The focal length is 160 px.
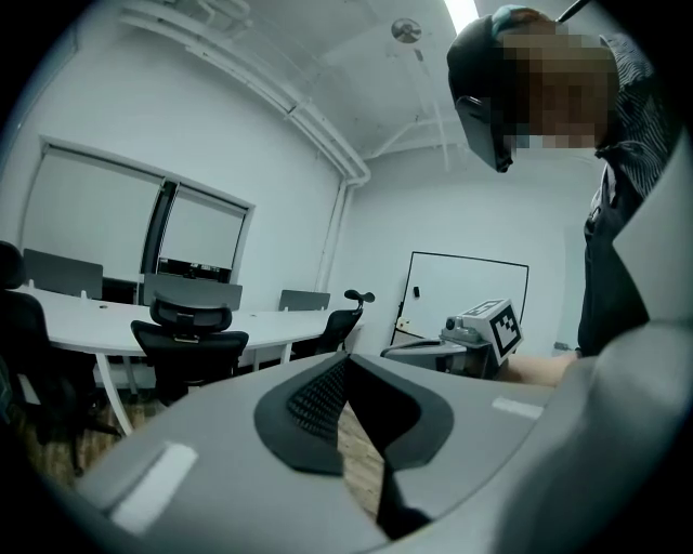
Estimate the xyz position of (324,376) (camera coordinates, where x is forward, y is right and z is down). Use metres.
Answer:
(0.078, -0.012, 0.054)

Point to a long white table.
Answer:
[97,331]

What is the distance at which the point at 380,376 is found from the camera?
7.6 cm

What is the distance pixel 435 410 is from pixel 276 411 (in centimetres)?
5.9

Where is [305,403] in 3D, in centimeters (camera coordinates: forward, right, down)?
(6.4, -1.9, 6.0)

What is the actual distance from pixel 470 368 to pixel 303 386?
8.51 inches

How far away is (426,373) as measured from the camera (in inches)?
2.89

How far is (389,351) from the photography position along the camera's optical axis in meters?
0.20

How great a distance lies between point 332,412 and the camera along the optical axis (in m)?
0.08

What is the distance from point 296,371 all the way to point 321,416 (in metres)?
0.03

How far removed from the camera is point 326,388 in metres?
0.08

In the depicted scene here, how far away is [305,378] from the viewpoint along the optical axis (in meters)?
0.07

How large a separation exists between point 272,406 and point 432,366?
0.19 meters

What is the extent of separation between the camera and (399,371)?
0.08m

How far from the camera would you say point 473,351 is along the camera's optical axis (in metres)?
0.16

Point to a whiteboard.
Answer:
(465, 289)

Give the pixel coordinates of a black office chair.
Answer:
(191,344)
